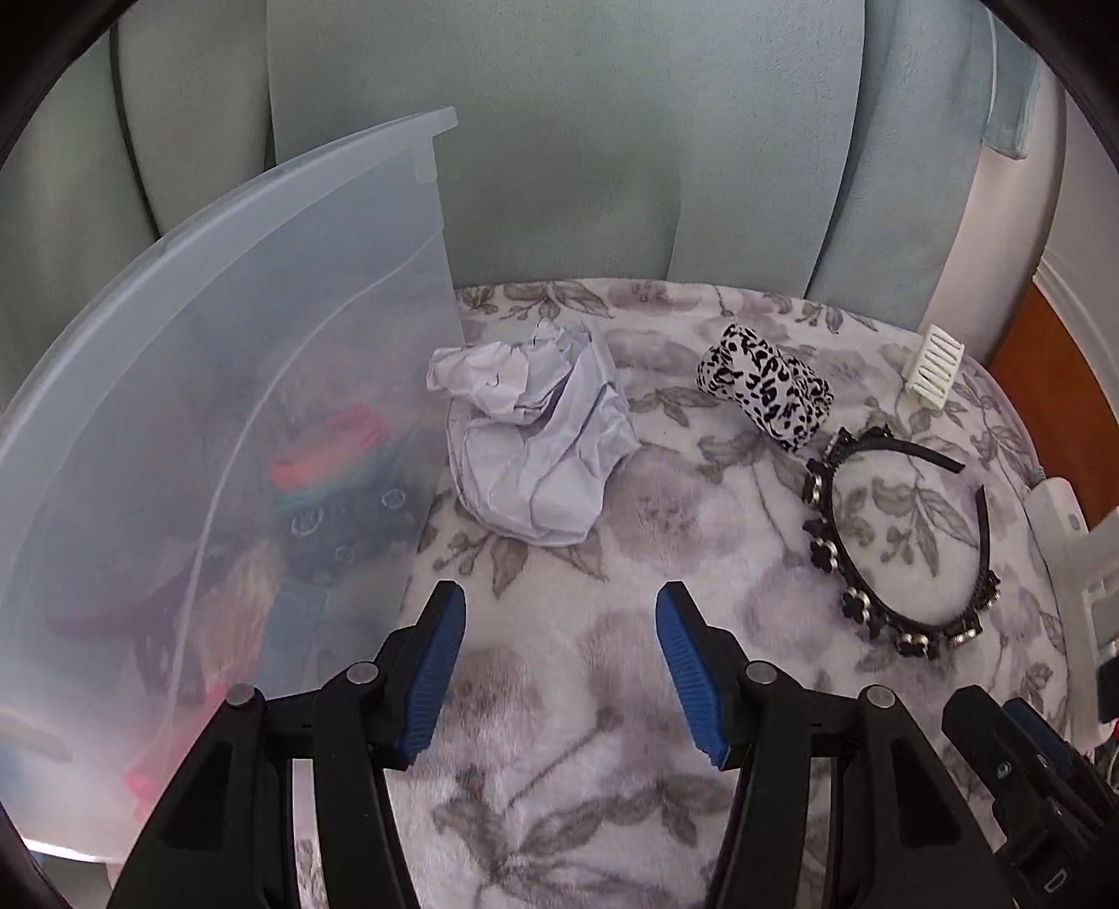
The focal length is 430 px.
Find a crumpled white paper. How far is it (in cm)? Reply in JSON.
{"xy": [536, 434], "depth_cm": 16.7}
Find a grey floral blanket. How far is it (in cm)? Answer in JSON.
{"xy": [595, 770], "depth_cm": 12.8}
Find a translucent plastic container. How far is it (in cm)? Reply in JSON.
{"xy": [210, 385], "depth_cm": 6.3}
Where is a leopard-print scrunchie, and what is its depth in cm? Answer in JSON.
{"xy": [766, 385], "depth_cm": 17.5}
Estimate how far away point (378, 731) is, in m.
0.064
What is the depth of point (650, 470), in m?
0.205
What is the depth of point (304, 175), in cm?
6.7
